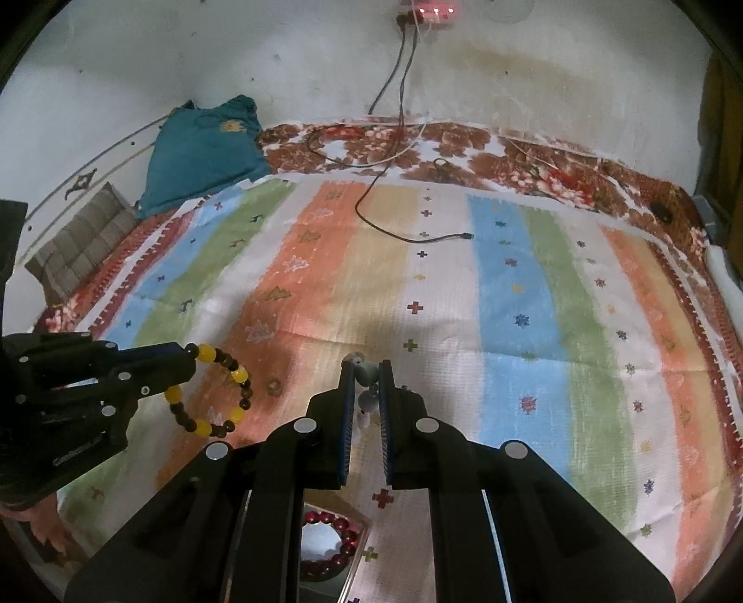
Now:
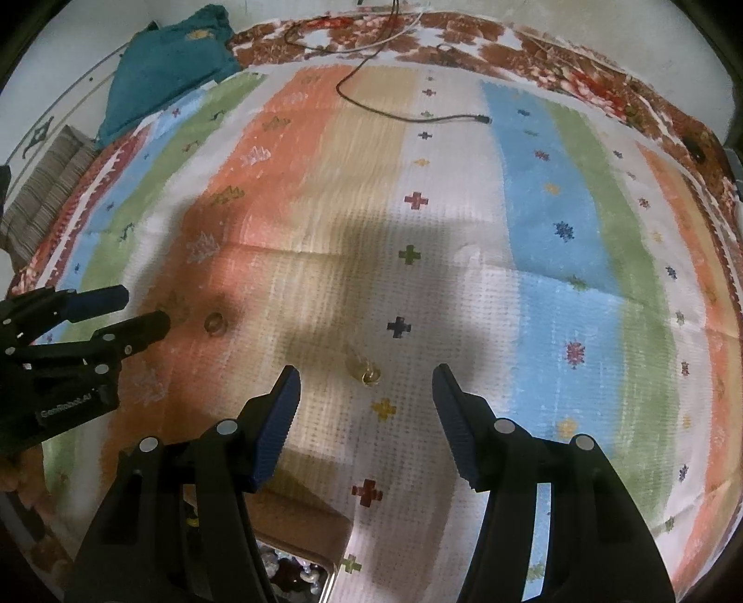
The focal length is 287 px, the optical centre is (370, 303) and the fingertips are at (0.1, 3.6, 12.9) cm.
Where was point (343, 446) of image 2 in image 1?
[367, 467]
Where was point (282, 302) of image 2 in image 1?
[324, 375]
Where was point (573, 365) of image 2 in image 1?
[527, 412]
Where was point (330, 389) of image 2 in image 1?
[357, 429]
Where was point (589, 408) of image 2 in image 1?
[543, 440]
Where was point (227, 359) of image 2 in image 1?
[283, 411]
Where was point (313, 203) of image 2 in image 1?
[344, 308]
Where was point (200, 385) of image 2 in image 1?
[260, 427]
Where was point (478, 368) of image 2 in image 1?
[456, 415]
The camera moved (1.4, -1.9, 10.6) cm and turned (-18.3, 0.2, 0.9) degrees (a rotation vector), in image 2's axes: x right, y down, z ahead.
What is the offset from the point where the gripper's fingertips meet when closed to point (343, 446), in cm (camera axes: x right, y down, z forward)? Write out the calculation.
Match in image 1: (367, 467)
Lens distortion: too large to triangulate
Estimated depth ≈ 16.4 cm
Right of the camera ≈ -1.7 cm
Down from the camera ≈ 9.0 cm
Offset = (right, down, depth) − fingertips = (-1.7, 9.0, 16.4) − (0.1, 3.6, 12.9) = (-1.8, 5.4, 3.5) cm
Would closing now pinch that exact spot? no
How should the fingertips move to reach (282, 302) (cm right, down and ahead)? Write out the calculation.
Match in image 1: (324, 375)
Lens distortion: small
Corrected for the turn = (324, 375) rotated by (18.3, -0.2, -0.9) degrees = (325, 283)
Shift in x = 325 − 282 = 43 px
Pixels from centre = 325 − 370 = -45 px
Depth = (focal length × move right − pixels from centre × move ahead) ÷ shift = (287 × 1.4 − (-45) × 10.6) ÷ 43 = (401.8 − (-477)) ÷ 43 = 878.8 ÷ 43 = 20.4 cm
Right of the camera ≈ -6.5 cm
Down from the camera ≈ -0.1 cm
Offset = (right, down, depth) − fingertips = (-6.5, -0.1, 20.4) − (0.1, 3.6, 12.9) = (-6.6, -3.7, 7.5) cm
Would closing now pinch that exact spot? no
